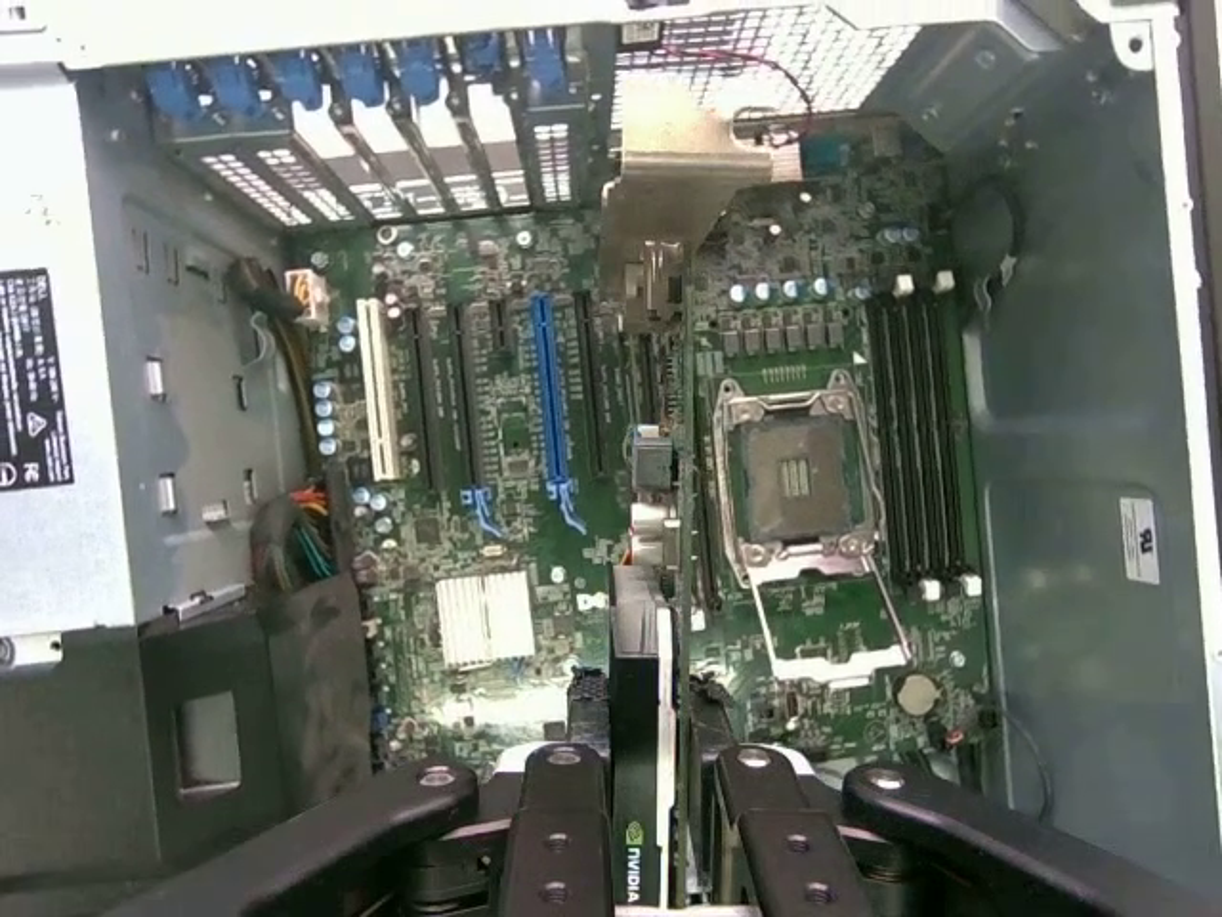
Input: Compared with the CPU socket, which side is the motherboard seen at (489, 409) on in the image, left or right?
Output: Left.
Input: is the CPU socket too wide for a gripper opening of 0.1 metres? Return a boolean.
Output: False
